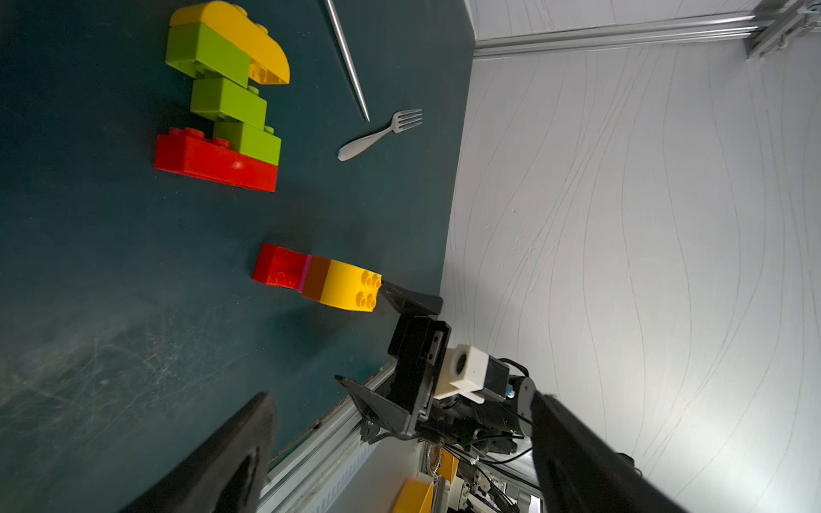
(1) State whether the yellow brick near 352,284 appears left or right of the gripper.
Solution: Left
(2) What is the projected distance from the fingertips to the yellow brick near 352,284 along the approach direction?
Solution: About 13.2 cm
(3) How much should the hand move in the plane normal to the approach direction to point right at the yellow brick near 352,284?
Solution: Left by 4.3 cm and down by 4.1 cm
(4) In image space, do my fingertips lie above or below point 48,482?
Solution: Above
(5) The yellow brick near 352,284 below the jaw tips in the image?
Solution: No
